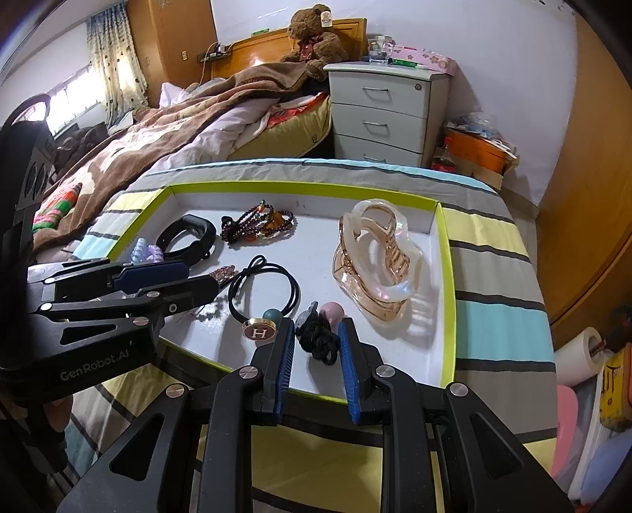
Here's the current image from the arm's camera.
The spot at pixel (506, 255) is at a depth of 16.4 centimeters.
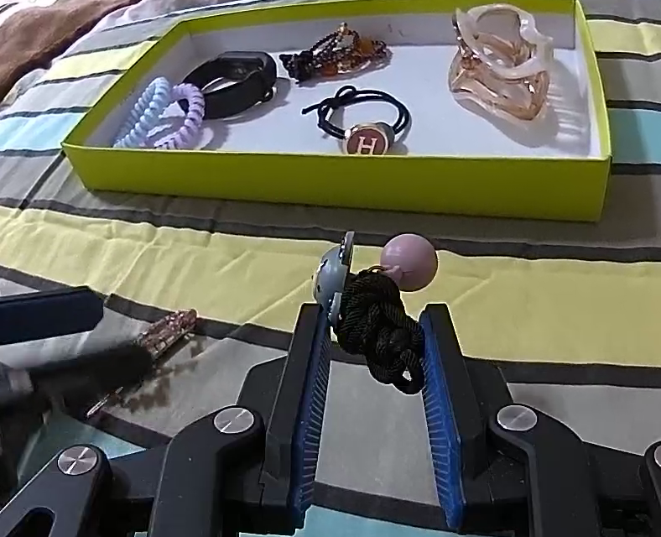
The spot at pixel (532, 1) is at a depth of 25.2 centimeters.
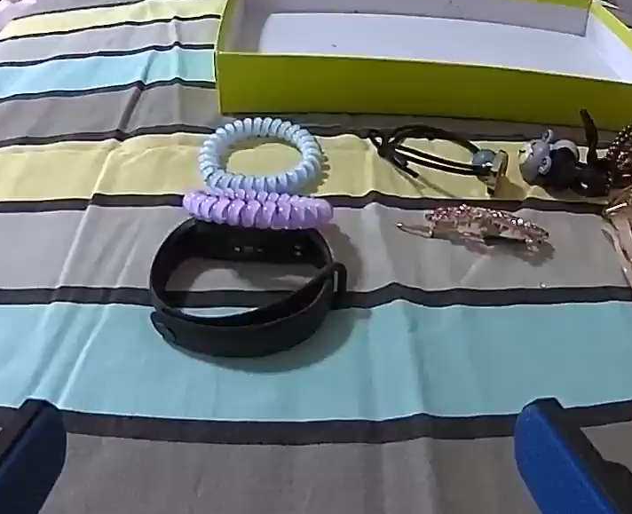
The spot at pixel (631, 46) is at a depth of 31.3 centimeters.
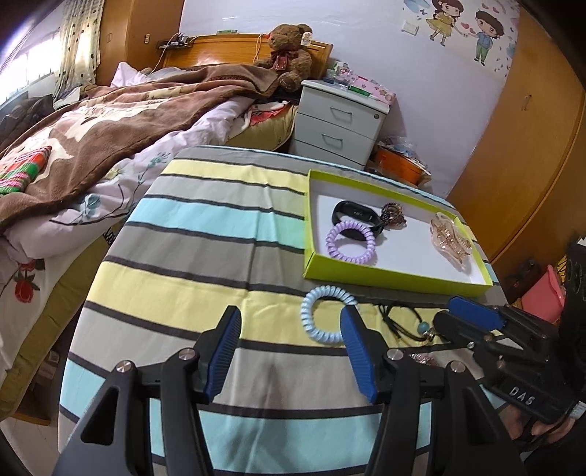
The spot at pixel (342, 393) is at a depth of 14.3 centimeters.
